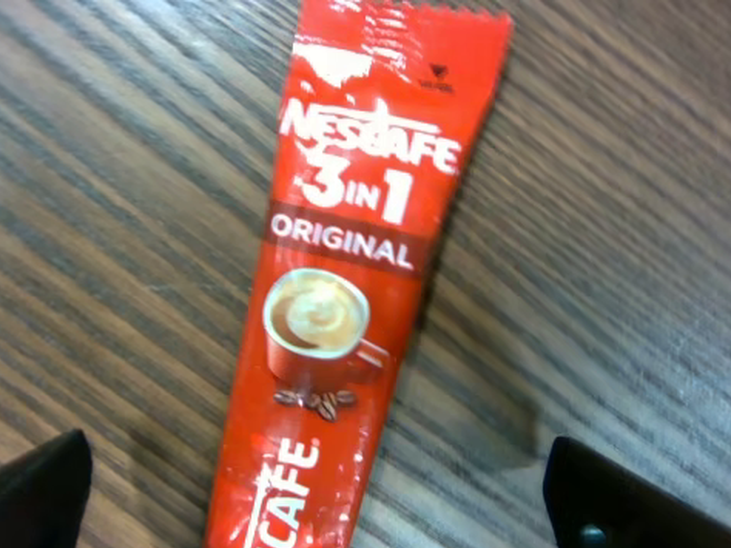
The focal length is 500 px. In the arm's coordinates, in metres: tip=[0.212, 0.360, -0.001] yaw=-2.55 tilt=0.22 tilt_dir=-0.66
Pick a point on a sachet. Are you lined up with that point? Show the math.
Sachet: pixel (338, 309)
Where the gripper would land: (316, 460)
Error right in the picture: about 0.003 m
Error up in the picture: about 0.030 m
Picture right, in the arm's axes = (cos(yaw), sin(yaw)) = (cos(-2.55), sin(-2.55)) = (-0.830, -0.558)
Picture up, in the arm's axes = (-sin(yaw), cos(yaw)) = (0.558, -0.830)
Move = error right * picture right + error up * picture up = 0.003 * (-0.830, -0.558) + 0.030 * (0.558, -0.830) = (0.014, -0.027) m
New position = tip + move = (0.212, 0.360) + (0.014, -0.027) = (0.226, 0.333) m
Distance to move = sqrt(0.014^2 + (-0.027)^2) = 0.030 m
Lined up (within 0.02 m)? 0.030 >= 0.02, so no
